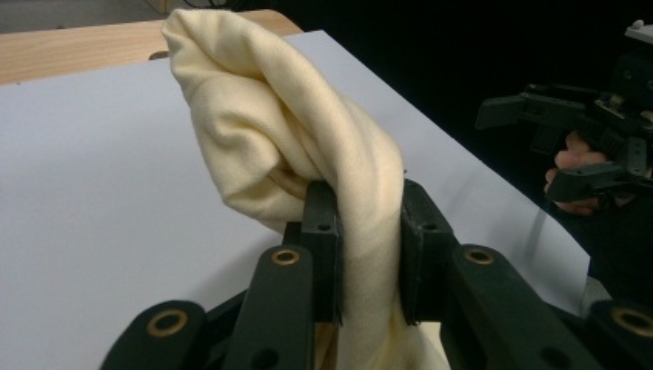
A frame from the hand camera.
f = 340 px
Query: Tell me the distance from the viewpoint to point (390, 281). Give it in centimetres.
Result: 8.5 centimetres
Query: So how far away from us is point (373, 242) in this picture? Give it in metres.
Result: 0.083 metres
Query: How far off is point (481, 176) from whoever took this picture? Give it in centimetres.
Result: 44.7 centimetres
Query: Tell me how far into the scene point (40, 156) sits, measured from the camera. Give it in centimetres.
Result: 24.2 centimetres
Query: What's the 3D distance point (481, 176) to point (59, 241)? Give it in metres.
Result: 0.448 metres
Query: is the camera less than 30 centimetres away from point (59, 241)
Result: yep
